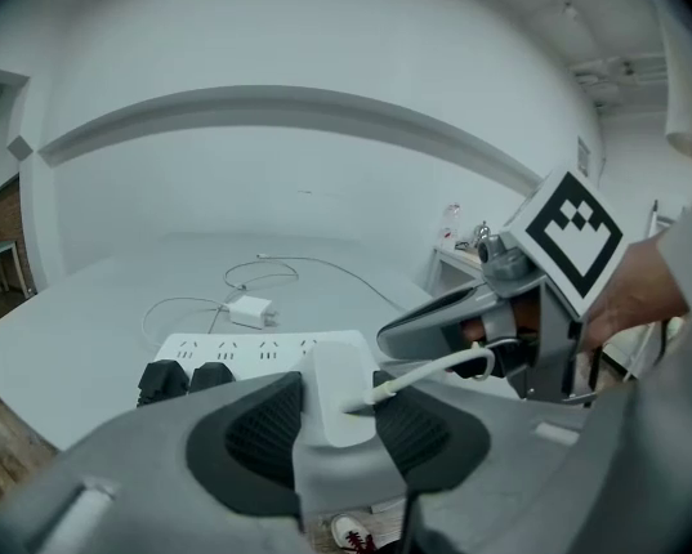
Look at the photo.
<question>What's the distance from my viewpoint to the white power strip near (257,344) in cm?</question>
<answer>18.2 cm</answer>
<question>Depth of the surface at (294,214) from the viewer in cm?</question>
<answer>102.9 cm</answer>
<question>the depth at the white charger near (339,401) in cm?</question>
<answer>9.5 cm</answer>
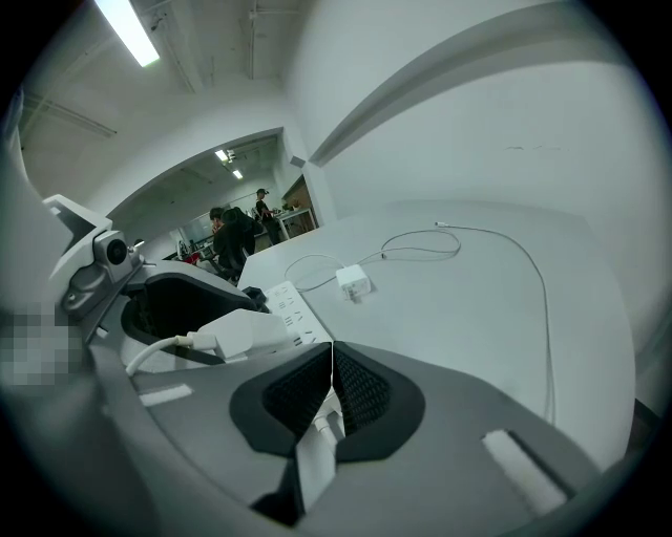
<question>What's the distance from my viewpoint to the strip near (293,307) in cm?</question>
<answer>20.0 cm</answer>
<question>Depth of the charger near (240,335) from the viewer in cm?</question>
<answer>8.8 cm</answer>
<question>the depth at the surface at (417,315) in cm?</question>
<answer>17.8 cm</answer>
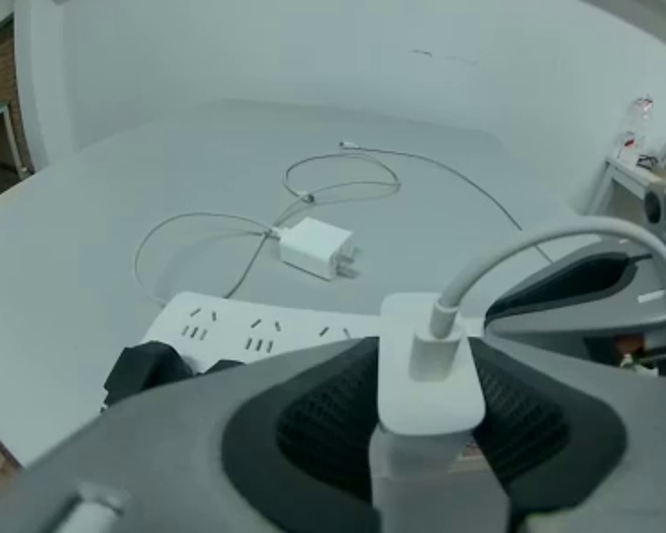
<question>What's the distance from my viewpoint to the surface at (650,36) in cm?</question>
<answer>30.7 cm</answer>
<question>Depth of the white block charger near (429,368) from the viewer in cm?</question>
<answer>9.3 cm</answer>
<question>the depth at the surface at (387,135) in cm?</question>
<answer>62.4 cm</answer>
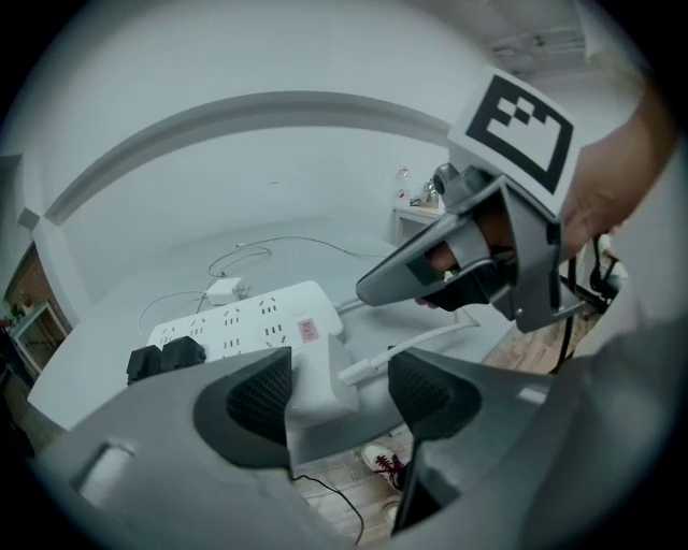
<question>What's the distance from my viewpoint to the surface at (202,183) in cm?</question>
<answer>71.9 cm</answer>
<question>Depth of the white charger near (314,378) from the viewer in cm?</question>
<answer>9.1 cm</answer>
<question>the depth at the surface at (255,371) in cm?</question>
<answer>5.5 cm</answer>
